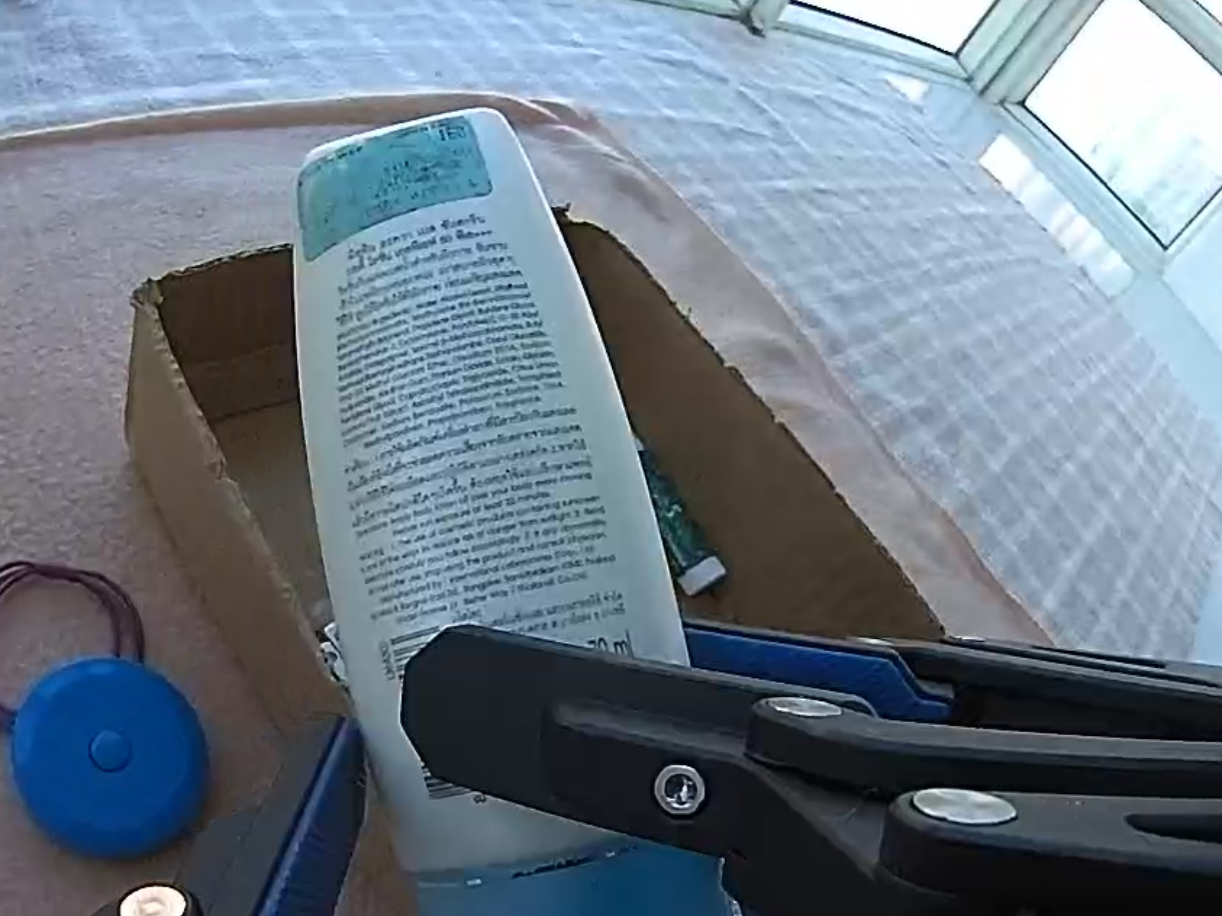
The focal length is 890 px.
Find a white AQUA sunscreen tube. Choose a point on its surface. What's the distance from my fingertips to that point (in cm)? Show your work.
Where the fingertips would meet: at (537, 734), depth ≈ 13.1 cm
White AQUA sunscreen tube: at (473, 457), depth ≈ 11.5 cm
Forward = object depth - fingertip depth = 11.5 - 13.1 = -1.6 cm
Right of the fingertips ≈ -0.8 cm
Down from the fingertips ≈ -4.0 cm
Straight-line distance = √(forward² + right² + down²) = √((-1.6)² + (-0.8)² + (-4.0)²) = 4.4 cm
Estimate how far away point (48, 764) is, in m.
0.180
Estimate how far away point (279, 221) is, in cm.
34.0
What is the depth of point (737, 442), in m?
0.294
